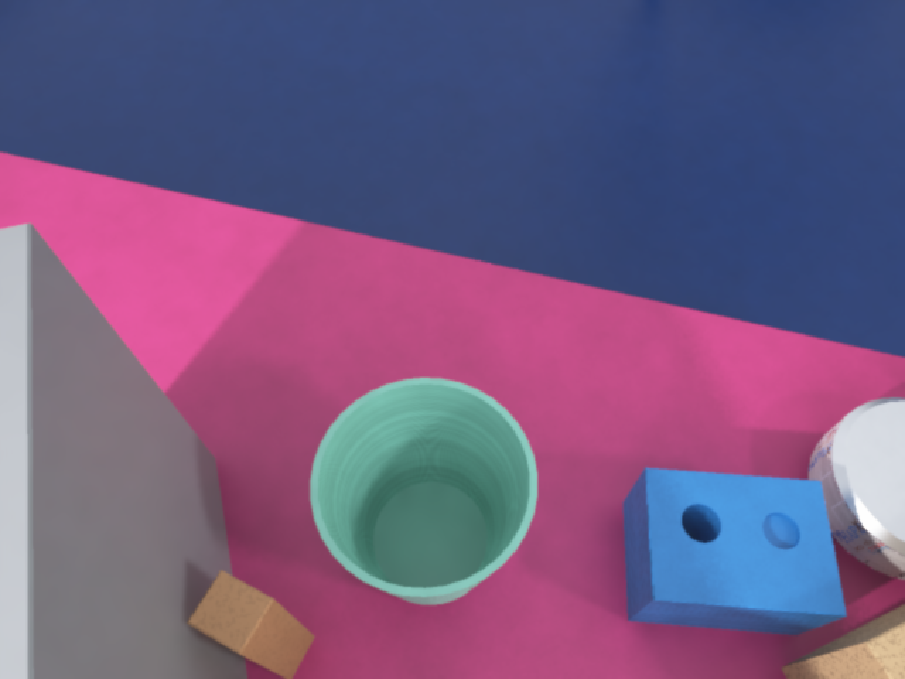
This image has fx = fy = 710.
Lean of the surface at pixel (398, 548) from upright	90°
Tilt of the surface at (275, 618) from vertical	0°
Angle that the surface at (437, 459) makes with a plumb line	9°
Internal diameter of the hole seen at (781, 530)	1.6 cm
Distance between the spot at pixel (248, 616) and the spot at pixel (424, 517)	12.0 cm
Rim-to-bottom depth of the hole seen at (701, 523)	3.3 cm
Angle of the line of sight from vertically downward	31°
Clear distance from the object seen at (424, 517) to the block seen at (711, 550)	5.7 cm
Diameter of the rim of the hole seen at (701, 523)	1.7 cm
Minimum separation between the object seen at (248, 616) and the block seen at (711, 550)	14.7 cm
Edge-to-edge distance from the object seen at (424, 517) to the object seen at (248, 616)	2.5 cm
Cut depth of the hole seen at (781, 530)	0.4 cm
